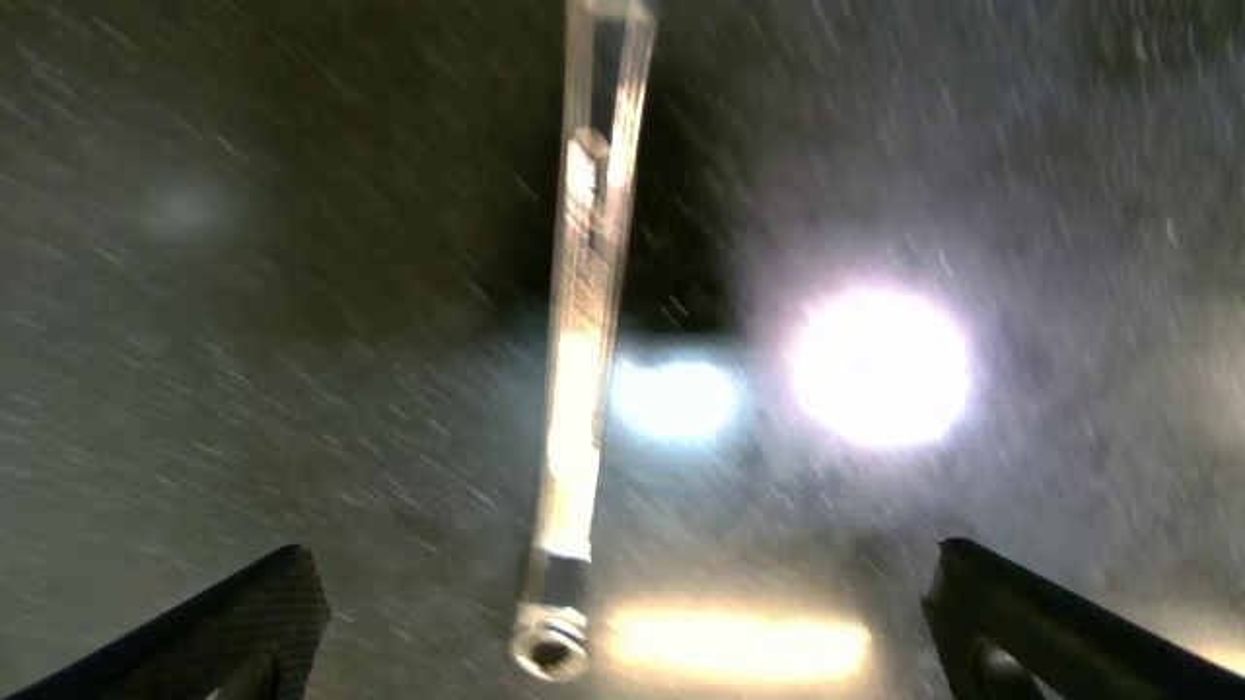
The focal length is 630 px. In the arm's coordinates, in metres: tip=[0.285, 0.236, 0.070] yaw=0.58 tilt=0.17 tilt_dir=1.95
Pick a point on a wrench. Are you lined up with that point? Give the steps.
Wrench: pixel (580, 350)
Spot straight below the gripper: (618, 422)
Gap right in the image: about -0.009 m
Gap up in the image: about 0.019 m
Image right, in the arm's axes = (cos(yaw), sin(yaw)) = (cos(0.58), sin(0.58)) = (0.836, 0.548)
Image up, in the arm's axes = (-sin(yaw), cos(yaw)) = (-0.548, 0.836)
Move = gap right * image right + gap up * image up = -0.009 * (0.836, 0.548) + 0.019 * (-0.548, 0.836) = (-0.018, 0.011) m
New position = tip + move = (0.285, 0.236) + (-0.018, 0.011) = (0.267, 0.247) m
Distance to move = sqrt((-0.018)^2 + 0.011^2) = 0.021 m
Lined up (within 0.02 m)? 0.021 >= 0.02, so no
